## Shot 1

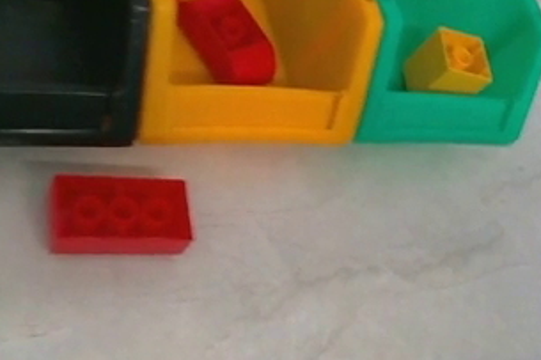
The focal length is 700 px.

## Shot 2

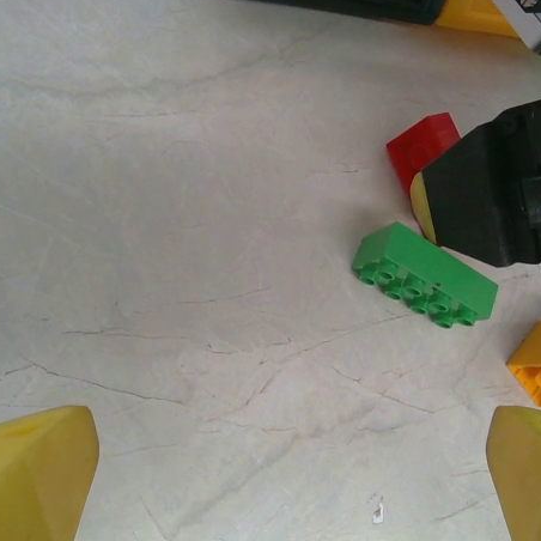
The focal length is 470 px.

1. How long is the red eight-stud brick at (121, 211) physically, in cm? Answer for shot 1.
6.5 cm
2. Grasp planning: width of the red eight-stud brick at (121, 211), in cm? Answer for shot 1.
3.6 cm
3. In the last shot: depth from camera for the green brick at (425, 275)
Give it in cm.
21.5 cm
